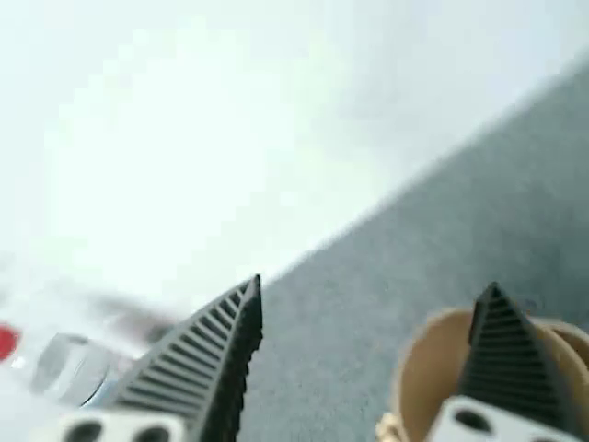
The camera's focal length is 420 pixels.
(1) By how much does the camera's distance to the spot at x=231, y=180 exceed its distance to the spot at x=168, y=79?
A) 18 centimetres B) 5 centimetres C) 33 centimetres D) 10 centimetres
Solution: D)
